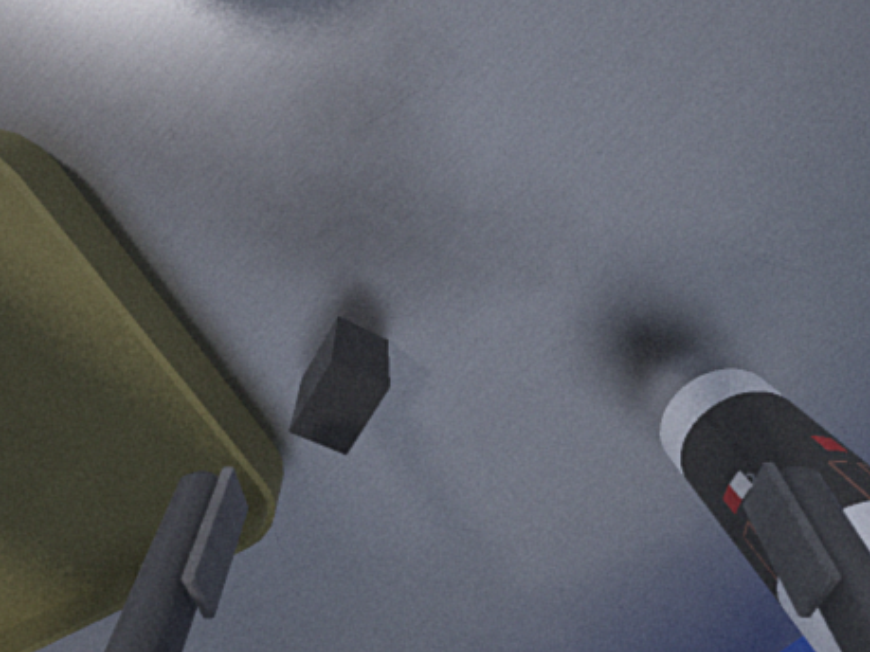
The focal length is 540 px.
Q1. Looking at the image, how far left or right of the fingertips is the tray near <19, 404>? Give it in m.
A1. 0.150m left.

Q2. Which one is the hand closer to, the block near <342, 387> or the spot at <571, 131>?
A2. The block near <342, 387>.

Q3. What's the approach distance from the fingertips to the tray near <19, 404>? Give it in m.
A3. 0.051m.

Q4. Sideways distance, fingertips to the spot at <579, 8>? Give it in m.
A4. 0.029m right.

Q5. I need to line up with the spot at <21, 601>. How far sideways? Give it in m.
A5. 0.169m left.

Q6. What is the projected distance from the fingertips to the spot at <579, 8> along the approach direction? Give it in m.
A6. 0.103m.

